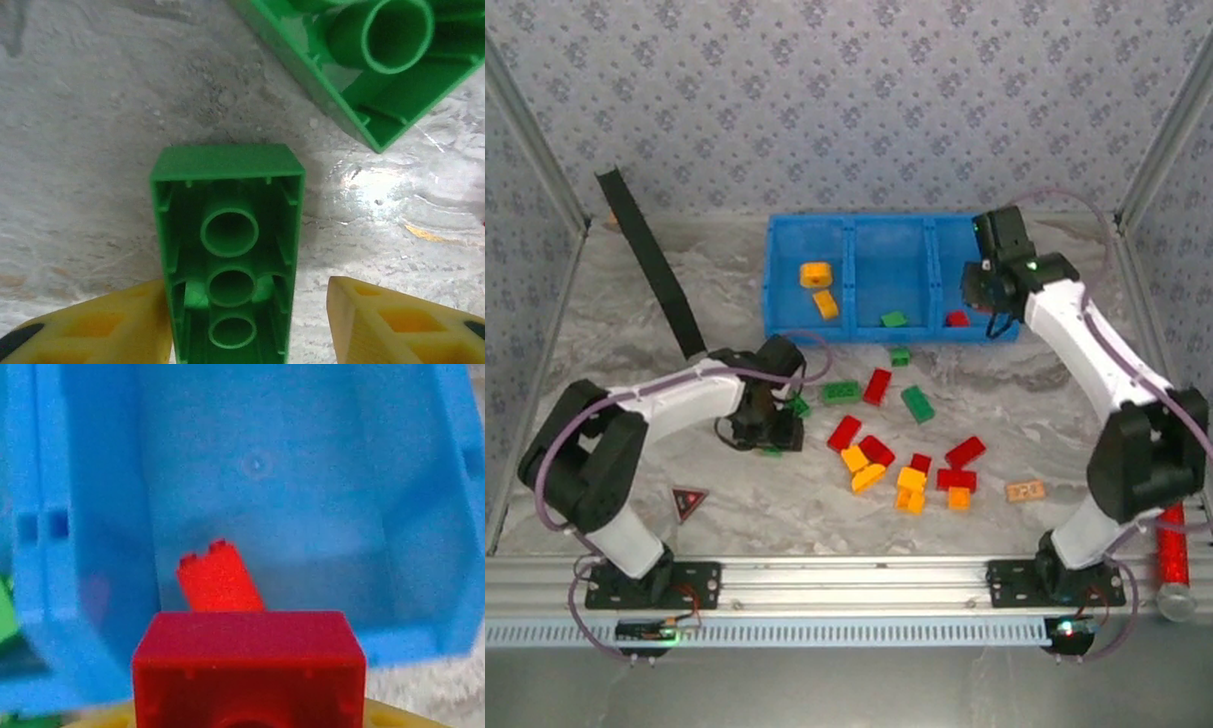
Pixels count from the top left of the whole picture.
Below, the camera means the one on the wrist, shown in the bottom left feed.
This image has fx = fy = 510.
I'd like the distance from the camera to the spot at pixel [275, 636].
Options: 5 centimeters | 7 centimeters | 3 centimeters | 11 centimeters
7 centimeters
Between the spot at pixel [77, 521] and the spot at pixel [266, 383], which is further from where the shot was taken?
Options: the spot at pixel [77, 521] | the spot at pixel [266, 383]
the spot at pixel [266, 383]
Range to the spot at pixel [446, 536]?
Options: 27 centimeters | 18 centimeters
18 centimeters
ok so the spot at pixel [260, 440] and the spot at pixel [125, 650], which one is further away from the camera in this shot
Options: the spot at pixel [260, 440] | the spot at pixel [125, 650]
the spot at pixel [260, 440]
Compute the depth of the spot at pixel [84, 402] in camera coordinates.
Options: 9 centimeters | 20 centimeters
20 centimeters
